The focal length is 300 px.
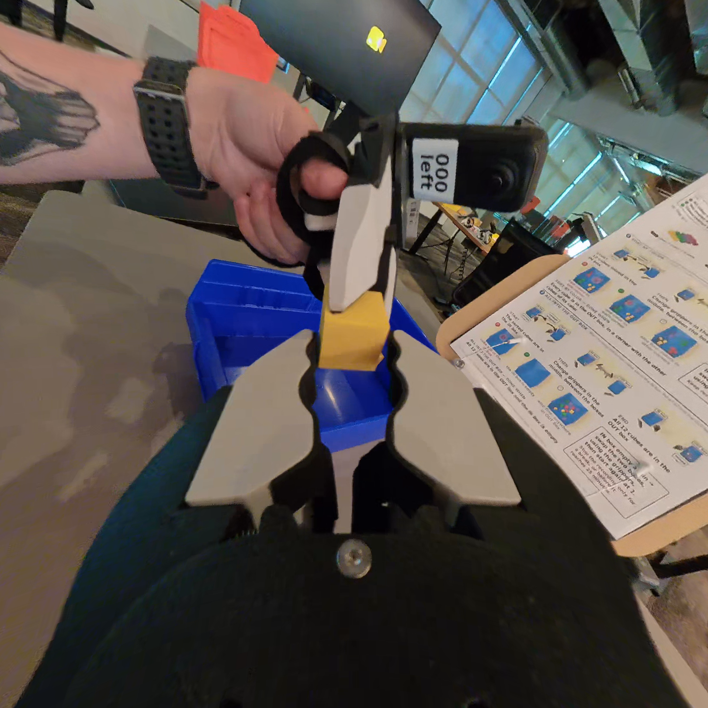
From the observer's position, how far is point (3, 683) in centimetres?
15.4

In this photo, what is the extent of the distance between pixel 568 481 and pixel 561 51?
250.22 inches

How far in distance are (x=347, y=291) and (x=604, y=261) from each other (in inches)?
18.42

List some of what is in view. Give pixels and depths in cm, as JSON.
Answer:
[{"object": "dark monitor", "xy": [337, 49], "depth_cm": 277.0}, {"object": "wooden board", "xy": [464, 322], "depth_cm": 45.1}]

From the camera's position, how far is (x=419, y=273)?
347.9 centimetres

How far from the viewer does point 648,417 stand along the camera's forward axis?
33.8cm

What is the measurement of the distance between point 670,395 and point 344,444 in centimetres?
37.3

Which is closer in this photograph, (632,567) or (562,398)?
(562,398)

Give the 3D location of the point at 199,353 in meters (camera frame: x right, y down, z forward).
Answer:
(-0.157, -0.001, 0.301)

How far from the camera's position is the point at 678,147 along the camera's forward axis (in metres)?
3.71

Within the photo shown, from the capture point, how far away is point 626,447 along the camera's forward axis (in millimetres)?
337

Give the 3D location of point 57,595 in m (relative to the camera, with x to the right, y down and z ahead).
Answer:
(-0.180, 0.147, 0.181)

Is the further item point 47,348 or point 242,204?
point 47,348

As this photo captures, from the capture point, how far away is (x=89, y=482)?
0.731 ft

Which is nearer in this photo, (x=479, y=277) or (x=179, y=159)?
(x=179, y=159)

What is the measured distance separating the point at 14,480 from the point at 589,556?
31.8 cm

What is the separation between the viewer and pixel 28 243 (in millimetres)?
332

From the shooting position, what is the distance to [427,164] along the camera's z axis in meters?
0.20
